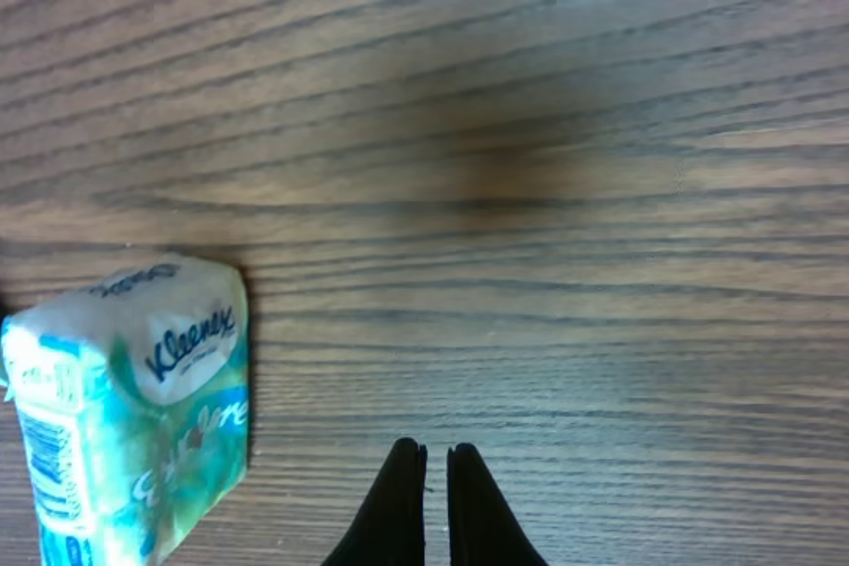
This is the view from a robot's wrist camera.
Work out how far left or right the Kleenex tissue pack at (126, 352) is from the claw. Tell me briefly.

Maybe 66 millimeters to the left.

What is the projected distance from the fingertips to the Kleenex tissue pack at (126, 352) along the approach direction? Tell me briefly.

Something like 15 millimeters.

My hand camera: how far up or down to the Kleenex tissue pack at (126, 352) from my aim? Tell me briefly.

Offset is 15 millimeters up.

